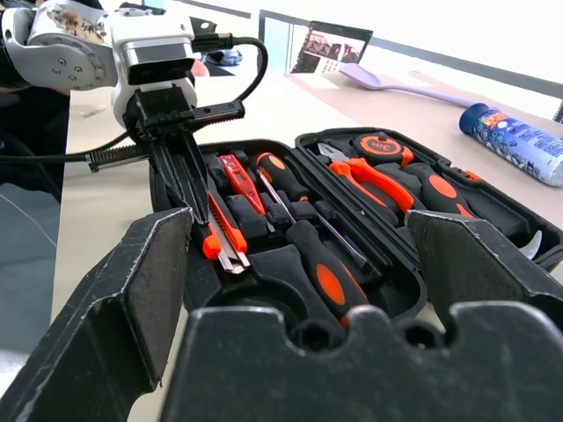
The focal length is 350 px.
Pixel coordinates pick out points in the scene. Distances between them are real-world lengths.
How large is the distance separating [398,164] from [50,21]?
336 millimetres

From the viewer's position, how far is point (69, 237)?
259mm

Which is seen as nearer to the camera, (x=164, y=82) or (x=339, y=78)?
(x=164, y=82)

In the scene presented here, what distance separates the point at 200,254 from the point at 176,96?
111 mm

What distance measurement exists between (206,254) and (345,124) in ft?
1.183

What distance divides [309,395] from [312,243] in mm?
202

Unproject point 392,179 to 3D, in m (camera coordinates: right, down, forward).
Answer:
(0.104, -0.024, 0.323)

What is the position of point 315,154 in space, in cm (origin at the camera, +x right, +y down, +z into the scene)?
(3.9, -5.7, 38.8)

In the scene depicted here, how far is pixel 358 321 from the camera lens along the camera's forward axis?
0.049 m

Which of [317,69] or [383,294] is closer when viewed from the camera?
[383,294]

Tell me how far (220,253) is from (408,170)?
0.720ft

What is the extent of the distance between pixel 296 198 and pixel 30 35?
0.242m

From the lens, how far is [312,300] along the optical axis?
0.653 ft

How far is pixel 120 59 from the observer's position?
0.661 feet

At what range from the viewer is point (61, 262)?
237 millimetres

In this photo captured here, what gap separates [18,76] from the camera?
28.2cm

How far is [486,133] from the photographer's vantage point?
18.62 inches

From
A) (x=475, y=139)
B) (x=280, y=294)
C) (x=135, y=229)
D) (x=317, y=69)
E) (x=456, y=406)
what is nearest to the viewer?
(x=456, y=406)

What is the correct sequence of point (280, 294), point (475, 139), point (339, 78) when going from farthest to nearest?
point (339, 78)
point (475, 139)
point (280, 294)

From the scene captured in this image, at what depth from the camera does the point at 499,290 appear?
6.3 cm

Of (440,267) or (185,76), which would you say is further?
(185,76)

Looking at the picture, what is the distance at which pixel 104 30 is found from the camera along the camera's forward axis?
26.8cm

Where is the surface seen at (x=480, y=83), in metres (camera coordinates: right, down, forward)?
(0.505, -0.309, 0.876)
